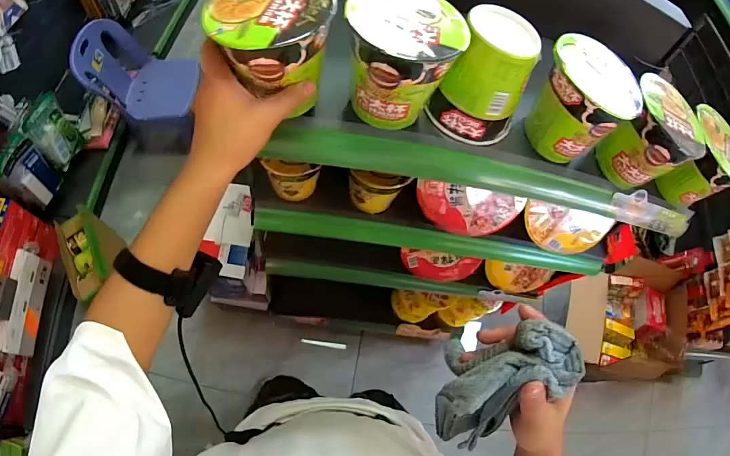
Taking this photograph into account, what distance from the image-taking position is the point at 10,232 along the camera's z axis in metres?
0.984

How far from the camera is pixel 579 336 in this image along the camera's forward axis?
118.7 centimetres

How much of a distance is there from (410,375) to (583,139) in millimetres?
1156

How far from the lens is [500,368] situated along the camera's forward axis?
0.313 metres

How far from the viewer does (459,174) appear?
53.6 centimetres

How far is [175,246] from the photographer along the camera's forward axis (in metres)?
0.343

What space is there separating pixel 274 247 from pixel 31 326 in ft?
3.108

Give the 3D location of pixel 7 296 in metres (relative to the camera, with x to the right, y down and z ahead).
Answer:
(-1.113, 0.194, 0.932)

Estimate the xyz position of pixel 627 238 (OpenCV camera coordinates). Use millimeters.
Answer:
(527, 8, 707)

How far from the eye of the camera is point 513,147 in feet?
1.663

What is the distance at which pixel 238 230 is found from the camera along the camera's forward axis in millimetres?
1040

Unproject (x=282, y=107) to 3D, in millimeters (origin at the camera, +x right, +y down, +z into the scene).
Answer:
(-75, -113, 370)

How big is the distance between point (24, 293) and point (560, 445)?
147.3 centimetres

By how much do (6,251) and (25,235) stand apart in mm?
111

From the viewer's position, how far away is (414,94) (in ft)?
1.323

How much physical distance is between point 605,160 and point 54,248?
1.638 m

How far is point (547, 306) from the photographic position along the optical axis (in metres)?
1.584
